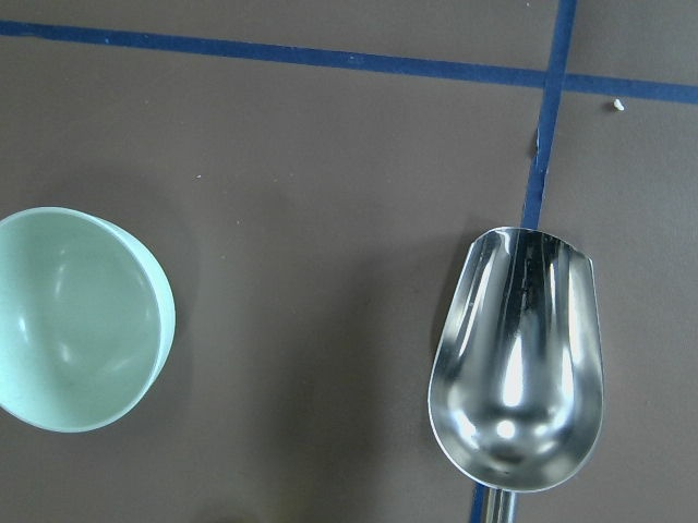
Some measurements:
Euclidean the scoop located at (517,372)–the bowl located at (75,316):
0.294 m
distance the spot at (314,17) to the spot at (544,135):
0.160 m
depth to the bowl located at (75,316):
0.348 m
